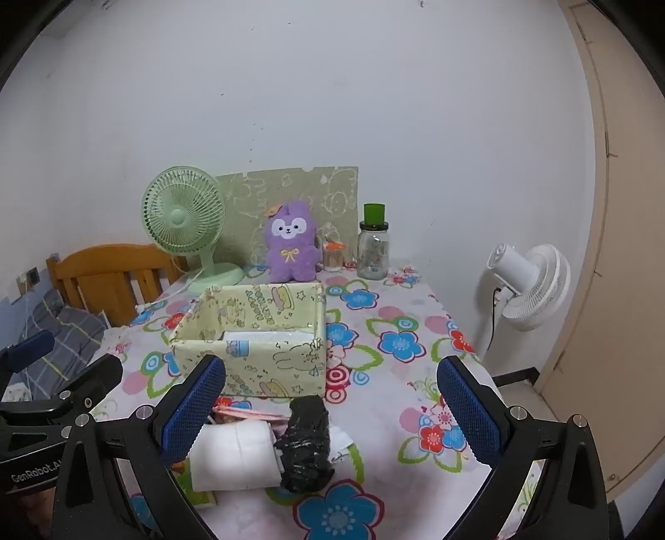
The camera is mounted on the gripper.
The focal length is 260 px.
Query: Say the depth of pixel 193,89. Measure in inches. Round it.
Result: approx. 21 in
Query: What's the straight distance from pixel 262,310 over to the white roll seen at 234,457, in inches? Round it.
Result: approx. 10 in
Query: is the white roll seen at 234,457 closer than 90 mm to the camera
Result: no
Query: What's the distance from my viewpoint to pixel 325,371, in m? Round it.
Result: approx. 0.30 m
